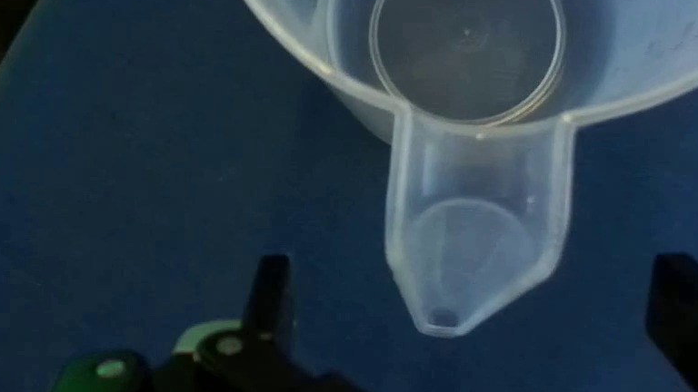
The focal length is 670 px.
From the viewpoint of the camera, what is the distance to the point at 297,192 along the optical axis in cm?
24.6

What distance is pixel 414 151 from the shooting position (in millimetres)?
130

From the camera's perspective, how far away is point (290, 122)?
24.8 centimetres

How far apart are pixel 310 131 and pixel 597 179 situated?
0.350ft

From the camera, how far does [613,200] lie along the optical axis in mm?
242

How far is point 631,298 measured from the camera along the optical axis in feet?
0.785

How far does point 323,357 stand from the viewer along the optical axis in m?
0.242

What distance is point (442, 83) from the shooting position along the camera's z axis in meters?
0.246

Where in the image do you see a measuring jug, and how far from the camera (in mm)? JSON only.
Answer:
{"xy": [476, 27], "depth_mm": 247}

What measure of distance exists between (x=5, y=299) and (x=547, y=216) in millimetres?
205

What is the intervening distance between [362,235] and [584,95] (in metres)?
0.093

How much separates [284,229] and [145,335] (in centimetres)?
6.4

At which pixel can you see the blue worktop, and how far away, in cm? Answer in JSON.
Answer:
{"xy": [127, 181], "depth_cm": 24.9}

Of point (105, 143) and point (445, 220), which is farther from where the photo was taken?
point (105, 143)

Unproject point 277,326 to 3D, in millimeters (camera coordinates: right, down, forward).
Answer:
(-13, 24, 121)

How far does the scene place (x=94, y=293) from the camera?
9.71 inches

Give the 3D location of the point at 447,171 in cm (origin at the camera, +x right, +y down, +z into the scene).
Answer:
(2.0, -0.5, 13.3)

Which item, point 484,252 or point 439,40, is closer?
point 484,252
